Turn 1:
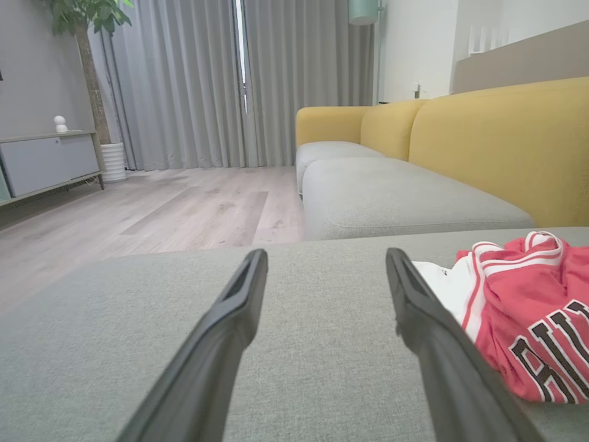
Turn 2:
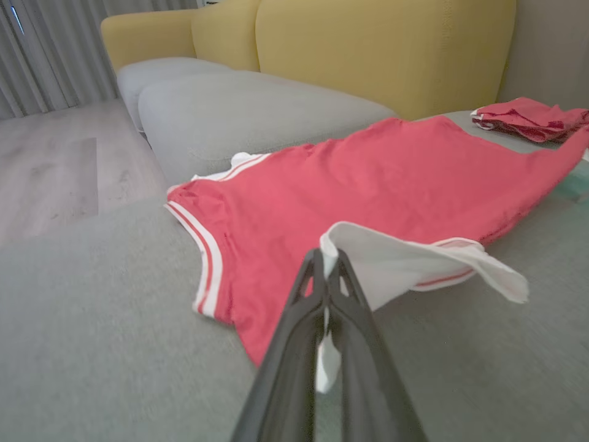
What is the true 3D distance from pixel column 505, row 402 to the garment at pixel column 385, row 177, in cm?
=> 24.3 centimeters
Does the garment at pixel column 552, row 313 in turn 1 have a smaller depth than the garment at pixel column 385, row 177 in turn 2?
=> Yes
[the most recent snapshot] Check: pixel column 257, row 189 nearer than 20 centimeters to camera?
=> No
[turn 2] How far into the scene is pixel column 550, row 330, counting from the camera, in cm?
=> 17.9 centimeters
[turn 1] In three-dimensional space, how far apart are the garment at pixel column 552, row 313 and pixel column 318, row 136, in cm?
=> 272.0 centimeters
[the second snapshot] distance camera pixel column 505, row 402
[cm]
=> 14.9 centimeters
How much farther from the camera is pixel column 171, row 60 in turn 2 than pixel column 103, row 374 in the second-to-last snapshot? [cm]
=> 184.0 centimeters
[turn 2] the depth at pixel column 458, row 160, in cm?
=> 36.0 centimeters
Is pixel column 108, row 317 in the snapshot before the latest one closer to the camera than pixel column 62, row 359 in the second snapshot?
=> No
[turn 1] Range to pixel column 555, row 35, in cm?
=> 98.7 centimeters
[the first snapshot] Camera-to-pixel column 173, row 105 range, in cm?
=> 349.0 centimeters
